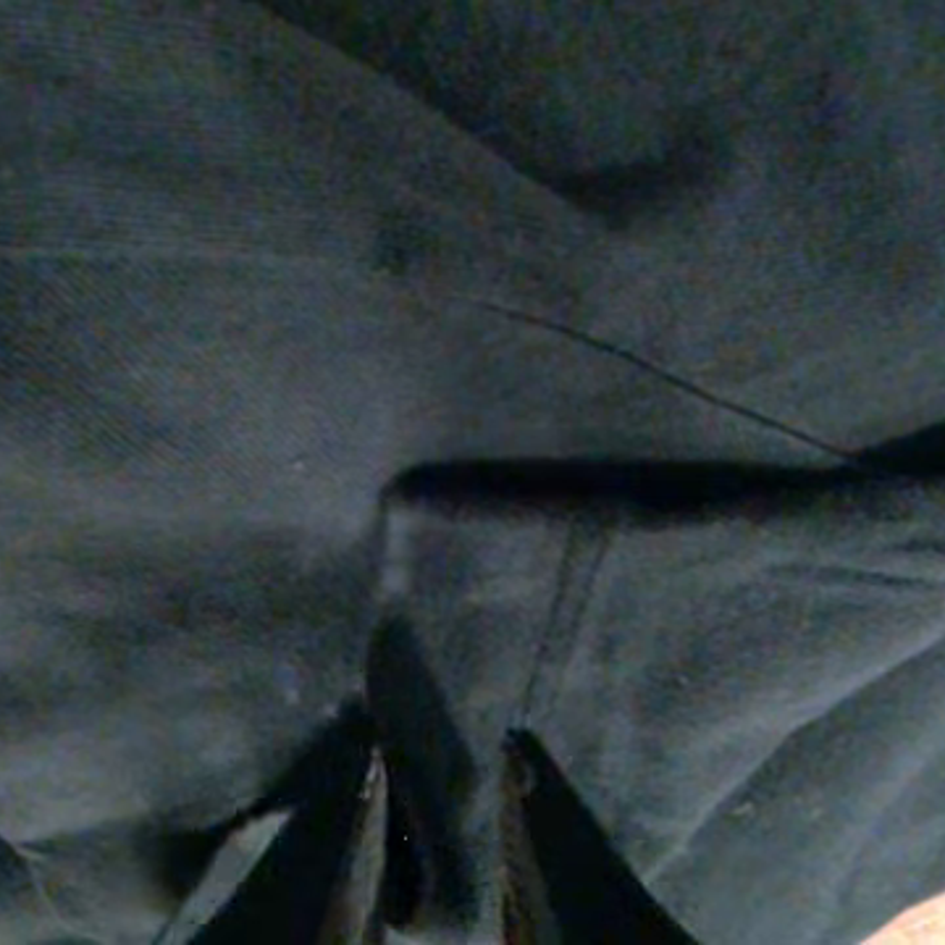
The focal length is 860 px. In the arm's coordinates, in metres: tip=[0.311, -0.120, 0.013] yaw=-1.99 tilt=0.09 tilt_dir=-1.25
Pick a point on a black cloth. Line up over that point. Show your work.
Black cloth: at (636, 363)
Going straight down, the gripper lands at: (434, 710)
Offset right in the image ≈ 0.021 m
Offset up in the image ≈ 0.044 m
Image right, in the arm's axes = (cos(yaw), sin(yaw)) = (cos(-1.99), sin(-1.99)) = (-0.407, -0.913)
Image up, in the arm's axes = (-sin(yaw), cos(yaw)) = (0.913, -0.407)
Move = offset right × image right + offset up × image up = 0.021 × (-0.407, -0.913) + 0.044 × (0.913, -0.407) = (0.032, -0.037) m
Goal = tip + move = (0.311, -0.120) + (0.032, -0.037) = (0.343, -0.157) m
Distance to move = √(0.032² + (-0.037)²) = 0.049 m
Lined up already (within 0.02 m)? 0.049 ≥ 0.02, so no
